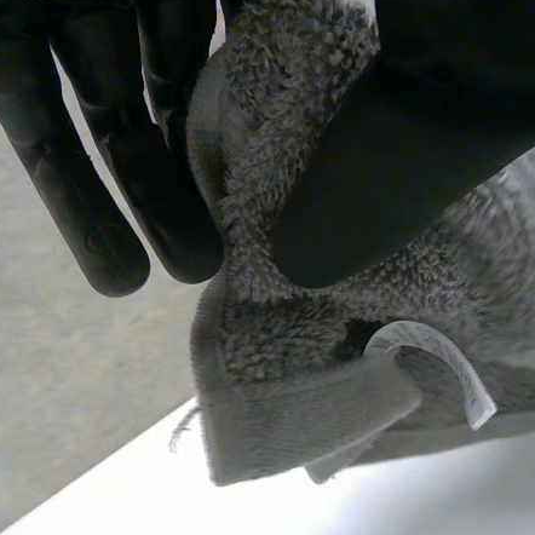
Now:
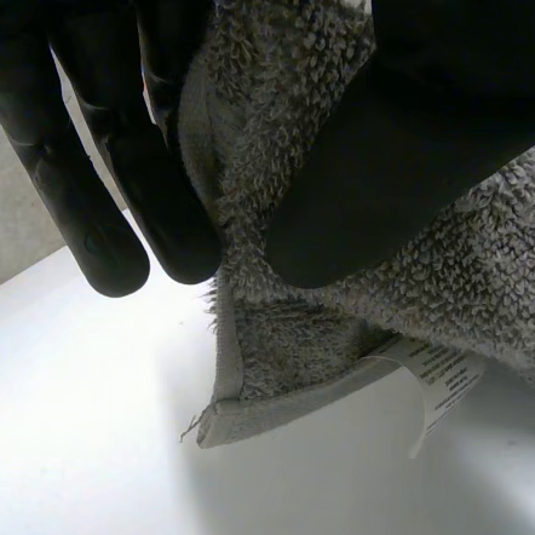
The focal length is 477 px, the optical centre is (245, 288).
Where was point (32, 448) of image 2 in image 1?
out of view
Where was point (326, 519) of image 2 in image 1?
out of view
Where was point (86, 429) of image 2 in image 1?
out of view
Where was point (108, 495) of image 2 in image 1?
out of view
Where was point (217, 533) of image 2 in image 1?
out of view
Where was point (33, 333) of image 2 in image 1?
out of view
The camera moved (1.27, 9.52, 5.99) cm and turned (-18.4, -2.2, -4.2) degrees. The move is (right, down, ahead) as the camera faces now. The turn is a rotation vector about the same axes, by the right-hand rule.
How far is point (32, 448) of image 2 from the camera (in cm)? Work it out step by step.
Same point in image 1: out of view, so can't triangulate
Depth by eye ≈ 27.5 cm
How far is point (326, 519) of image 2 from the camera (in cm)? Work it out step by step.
Same point in image 1: out of view, so can't triangulate
Depth by eye ≈ 16.0 cm
